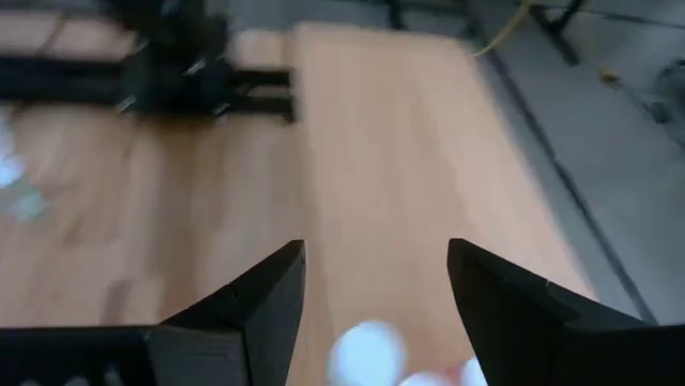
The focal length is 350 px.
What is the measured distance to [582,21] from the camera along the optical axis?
2918mm

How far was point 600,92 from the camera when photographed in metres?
2.35

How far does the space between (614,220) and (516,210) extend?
187.1cm

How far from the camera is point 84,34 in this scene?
1.539 ft

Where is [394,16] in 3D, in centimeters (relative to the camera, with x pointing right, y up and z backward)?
(30.3, 118.2, -232.4)

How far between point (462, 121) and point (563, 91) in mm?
2416

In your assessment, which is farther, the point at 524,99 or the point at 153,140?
the point at 524,99

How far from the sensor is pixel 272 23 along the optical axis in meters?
1.99

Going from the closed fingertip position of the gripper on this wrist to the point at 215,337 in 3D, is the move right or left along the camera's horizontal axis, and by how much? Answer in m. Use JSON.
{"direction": "left", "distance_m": 0.029}

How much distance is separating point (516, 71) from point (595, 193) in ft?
3.15

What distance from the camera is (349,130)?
284mm

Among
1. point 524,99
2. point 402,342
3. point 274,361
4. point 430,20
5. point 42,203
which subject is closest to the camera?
point 274,361

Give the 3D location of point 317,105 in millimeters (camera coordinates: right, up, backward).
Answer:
(-27, 73, -292)

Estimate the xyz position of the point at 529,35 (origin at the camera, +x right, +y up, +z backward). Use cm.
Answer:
(135.1, 117.6, -258.6)

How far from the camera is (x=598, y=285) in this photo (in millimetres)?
1472

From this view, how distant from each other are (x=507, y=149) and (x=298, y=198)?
0.23 meters

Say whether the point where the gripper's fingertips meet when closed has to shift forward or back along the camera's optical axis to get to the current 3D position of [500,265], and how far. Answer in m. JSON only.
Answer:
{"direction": "back", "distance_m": 0.025}

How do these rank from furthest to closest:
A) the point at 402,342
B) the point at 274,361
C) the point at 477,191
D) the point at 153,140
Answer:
the point at 153,140
the point at 477,191
the point at 402,342
the point at 274,361

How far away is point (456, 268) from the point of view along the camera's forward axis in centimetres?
9.8

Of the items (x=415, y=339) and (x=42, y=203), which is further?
(x=42, y=203)

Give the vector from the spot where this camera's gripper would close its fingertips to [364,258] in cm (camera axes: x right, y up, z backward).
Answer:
(-0.1, -2.4, -11.4)

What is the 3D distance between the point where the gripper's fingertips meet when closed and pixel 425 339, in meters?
0.12

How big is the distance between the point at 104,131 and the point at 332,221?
13.10 inches

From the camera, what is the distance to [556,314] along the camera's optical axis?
0.06 metres

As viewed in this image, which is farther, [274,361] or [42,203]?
[42,203]

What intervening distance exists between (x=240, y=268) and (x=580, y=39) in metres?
3.35

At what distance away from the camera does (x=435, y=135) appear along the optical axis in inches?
11.90
